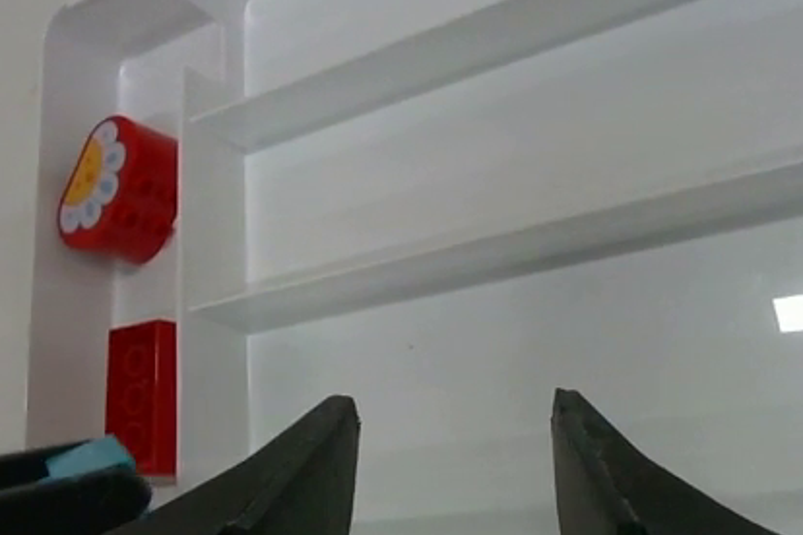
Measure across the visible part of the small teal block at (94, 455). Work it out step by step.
Physical size ≈ 2.1 cm
Endpoints: (47, 461), (126, 452)
Size in pixels = √((126 − 47)² + (461 − 452)²) = 80 px
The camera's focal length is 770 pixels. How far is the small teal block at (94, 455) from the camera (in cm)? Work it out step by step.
Depth = focal length × physical size ÷ size in pixels = 770 × 2.1 ÷ 80 = 20.2 cm
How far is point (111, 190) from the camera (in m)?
0.331
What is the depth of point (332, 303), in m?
0.294
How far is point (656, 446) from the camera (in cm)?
23.5
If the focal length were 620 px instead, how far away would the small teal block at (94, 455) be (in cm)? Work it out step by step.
Depth = focal length × physical size ÷ size in pixels = 620 × 2.1 ÷ 80 = 16.3 cm
